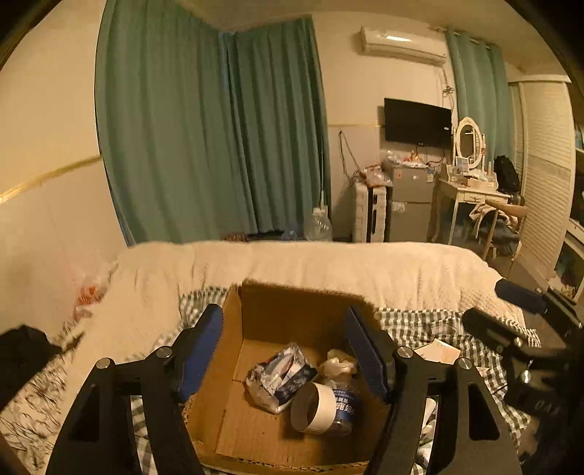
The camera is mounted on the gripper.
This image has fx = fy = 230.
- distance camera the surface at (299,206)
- 235.2 centimetres.
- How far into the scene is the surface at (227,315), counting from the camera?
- 31.2 centimetres.
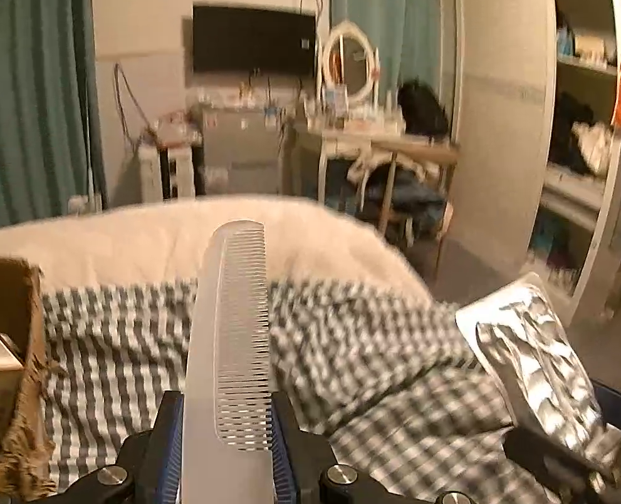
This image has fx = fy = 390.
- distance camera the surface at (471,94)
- 229.3 centimetres.
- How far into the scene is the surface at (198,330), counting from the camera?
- 12.9 centimetres.
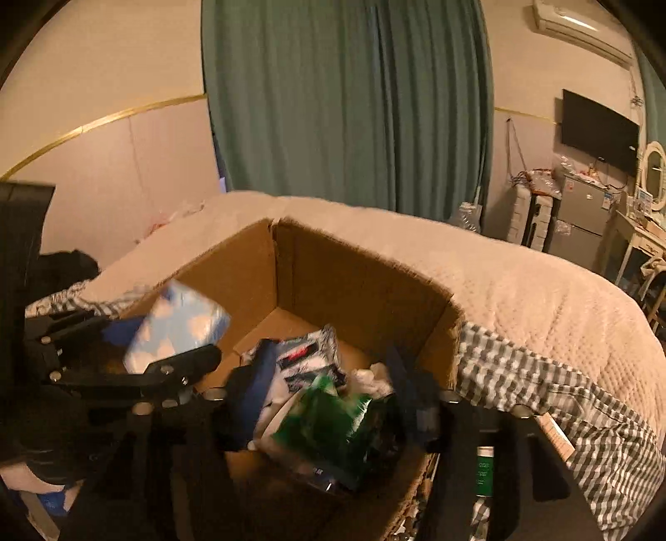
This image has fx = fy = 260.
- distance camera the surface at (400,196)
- 222.9 centimetres.
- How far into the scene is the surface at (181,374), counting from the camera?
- 9.8 centimetres.
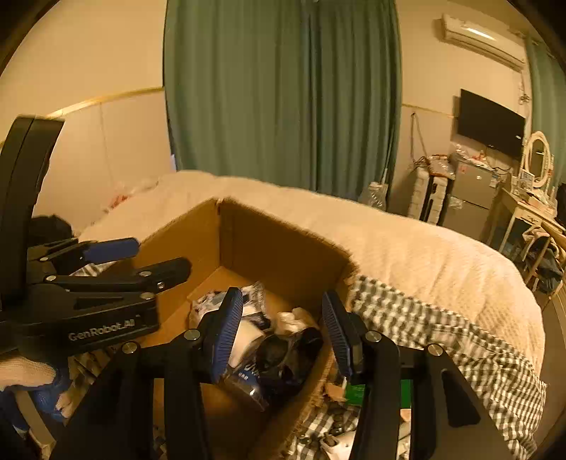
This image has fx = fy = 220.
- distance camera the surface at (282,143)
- 182.4 centimetres.
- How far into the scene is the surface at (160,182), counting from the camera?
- 79.3 centimetres.
